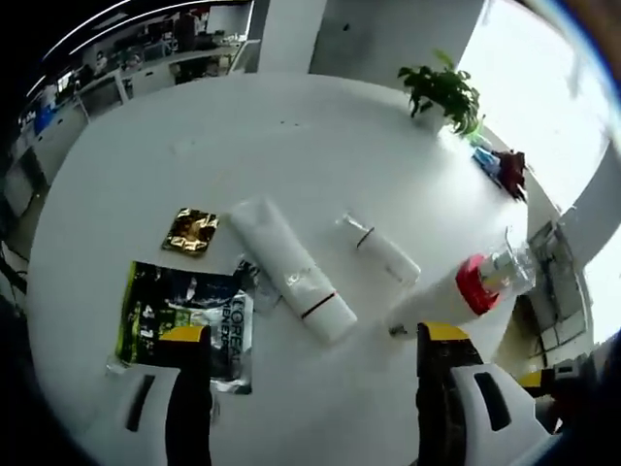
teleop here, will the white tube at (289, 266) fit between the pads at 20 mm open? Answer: no
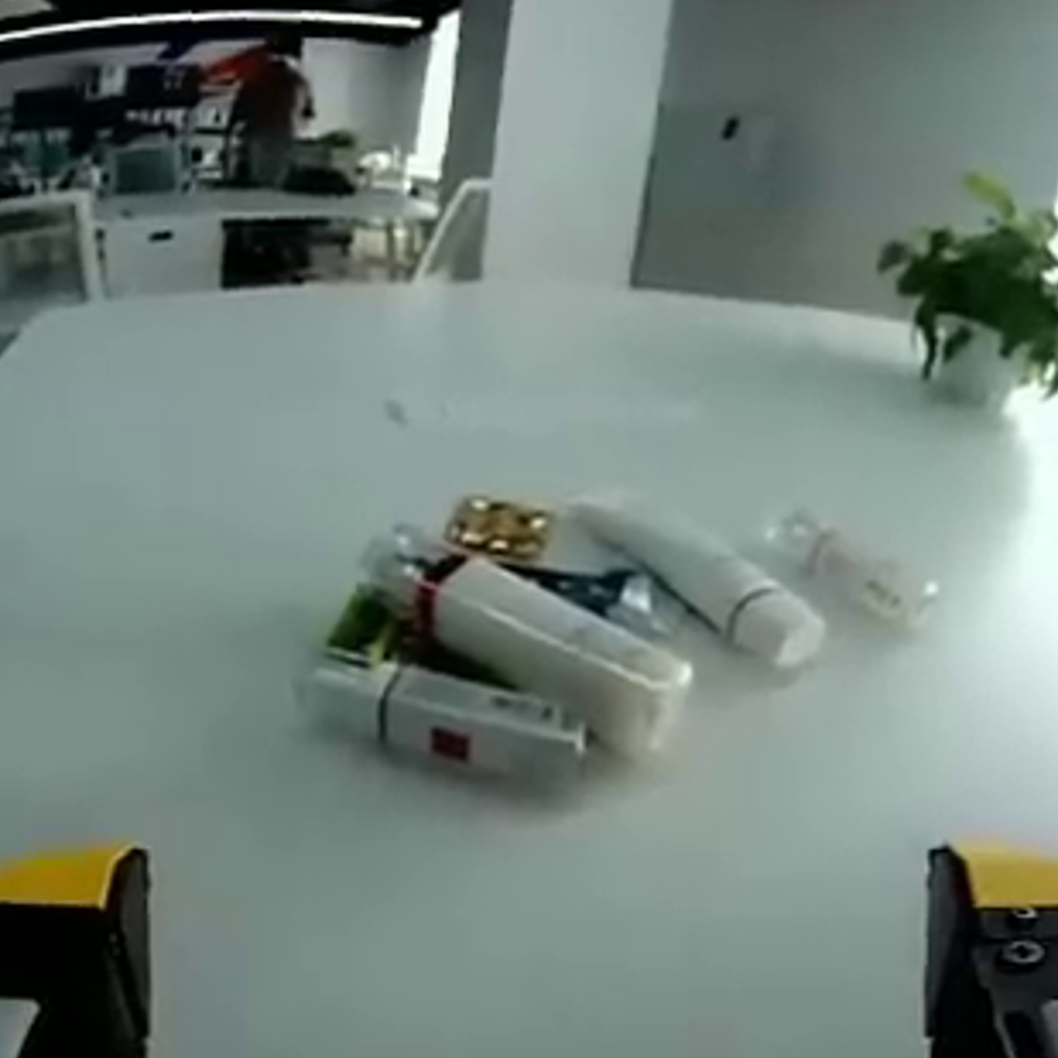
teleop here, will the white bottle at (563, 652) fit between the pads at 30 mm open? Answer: no
